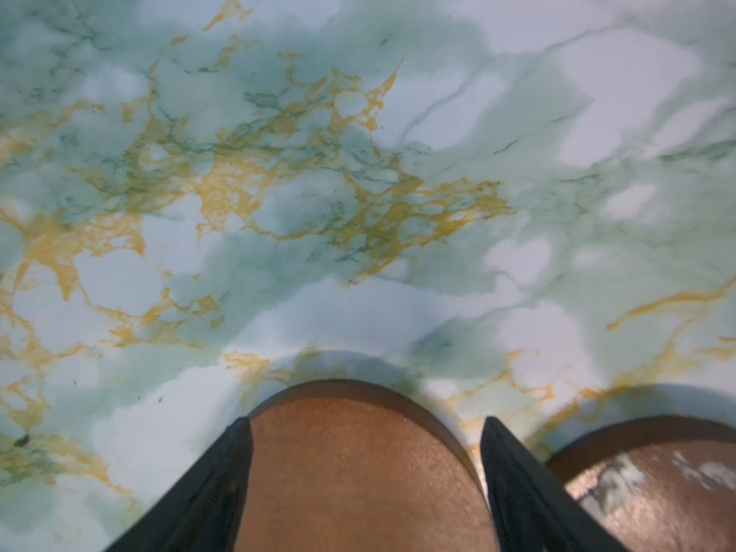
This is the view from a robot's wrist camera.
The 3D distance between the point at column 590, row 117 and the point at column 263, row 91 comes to eleven centimetres.
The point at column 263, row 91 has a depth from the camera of eleven centimetres.
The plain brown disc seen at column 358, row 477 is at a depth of eleven centimetres.
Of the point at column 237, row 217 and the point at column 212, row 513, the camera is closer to the point at column 212, row 513.
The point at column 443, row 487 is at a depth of eleven centimetres.
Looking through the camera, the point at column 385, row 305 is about eleven centimetres away.
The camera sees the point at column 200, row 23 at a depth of ten centimetres.
